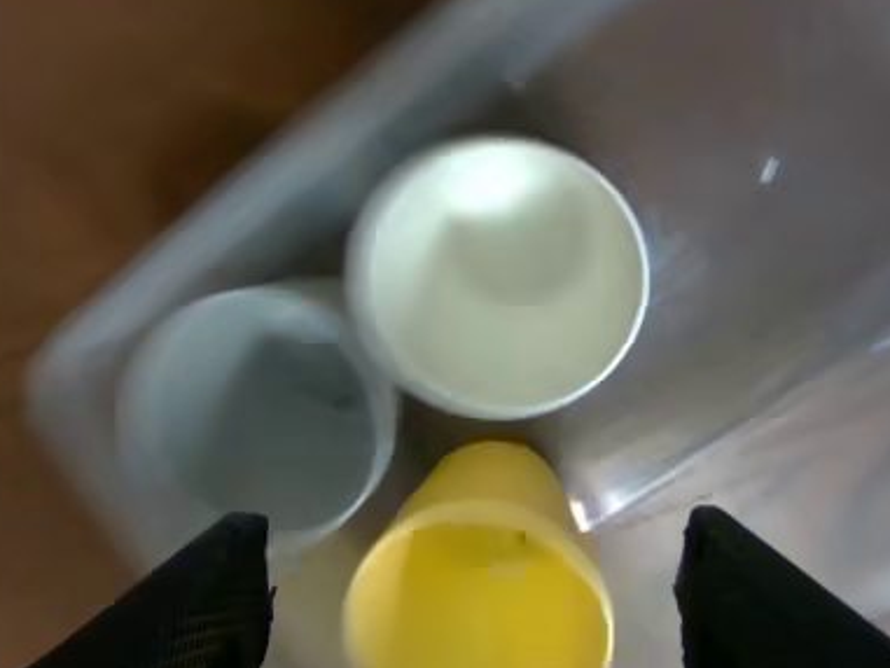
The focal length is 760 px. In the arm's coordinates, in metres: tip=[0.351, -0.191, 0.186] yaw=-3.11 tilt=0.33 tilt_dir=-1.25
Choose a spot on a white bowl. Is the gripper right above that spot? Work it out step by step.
White bowl: at (494, 246)
Going straight down, the gripper lands at: (493, 348)
Offset right in the image: about 0.000 m
Offset up in the image: about 0.027 m
Image right, in the arm's axes = (cos(yaw), sin(yaw)) = (cos(-3.11), sin(-3.11)) = (-1.000, -0.032)
Image up, in the arm's axes = (-sin(yaw), cos(yaw)) = (0.032, -1.000)
Move = offset right * image right + offset up * image up = 0.000 * (-1.000, -0.032) + 0.027 * (0.032, -1.000) = (0.001, -0.027) m
Target = tip + move = (0.351, -0.191) + (0.001, -0.027) = (0.352, -0.218) m
Distance to move = sqrt(0.001^2 + (-0.027)^2) = 0.027 m
Lined up (within 0.02 m)? 0.027 >= 0.02, so no
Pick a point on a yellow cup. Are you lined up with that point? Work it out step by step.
Yellow cup: at (480, 603)
Going straight down, the gripper lands at: (493, 348)
Offset right in the image: about -0.004 m
Offset up in the image: about -0.091 m
Image right, in the arm's axes = (cos(yaw), sin(yaw)) = (cos(-3.11), sin(-3.11)) = (-1.000, -0.032)
Image up, in the arm's axes = (-sin(yaw), cos(yaw)) = (0.032, -1.000)
Move = offset right * image right + offset up * image up = -0.004 * (-1.000, -0.032) + (-0.091) * (0.032, -1.000) = (0.001, 0.091) m
Target = tip + move = (0.351, -0.191) + (0.001, 0.091) = (0.352, -0.100) m
Distance to move = sqrt(0.001^2 + 0.091^2) = 0.091 m
Lined up (within 0.02 m)? 0.091 >= 0.02, so no
